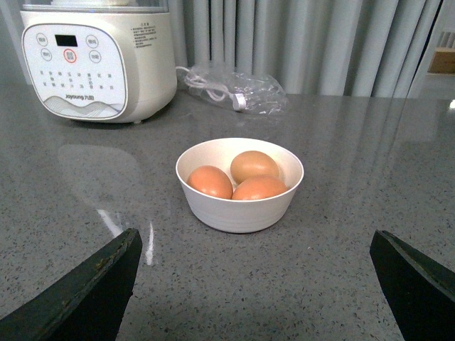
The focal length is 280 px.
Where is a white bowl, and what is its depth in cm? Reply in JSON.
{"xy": [228, 216], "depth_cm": 23.5}
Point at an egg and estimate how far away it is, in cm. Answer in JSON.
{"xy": [209, 180], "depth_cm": 25.6}
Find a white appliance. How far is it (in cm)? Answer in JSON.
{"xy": [100, 56], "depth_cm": 38.9}
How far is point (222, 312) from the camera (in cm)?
18.9
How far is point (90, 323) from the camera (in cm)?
7.1
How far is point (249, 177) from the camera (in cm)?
28.4
